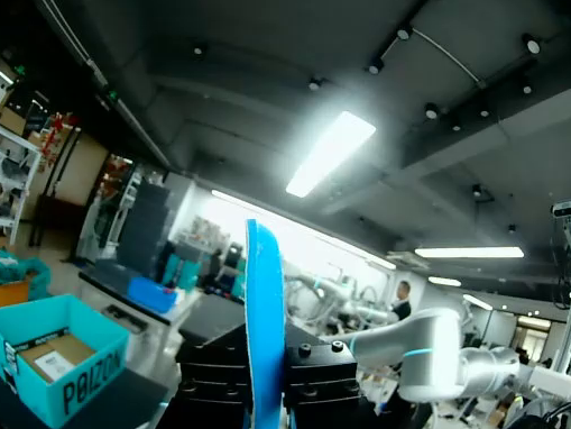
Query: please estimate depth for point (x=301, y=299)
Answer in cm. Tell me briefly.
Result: Measured from the camera, point (x=301, y=299) is 471.8 cm away.
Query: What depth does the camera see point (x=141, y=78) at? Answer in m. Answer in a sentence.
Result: The estimated depth of point (x=141, y=78) from the camera is 2.661 m.
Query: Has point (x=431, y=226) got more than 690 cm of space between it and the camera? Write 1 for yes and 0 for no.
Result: 0
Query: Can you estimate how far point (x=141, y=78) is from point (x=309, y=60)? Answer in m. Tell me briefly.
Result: As the crow flies, point (x=309, y=60) to point (x=141, y=78) is 2.503 m.
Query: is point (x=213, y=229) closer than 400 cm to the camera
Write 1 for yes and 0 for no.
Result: 0
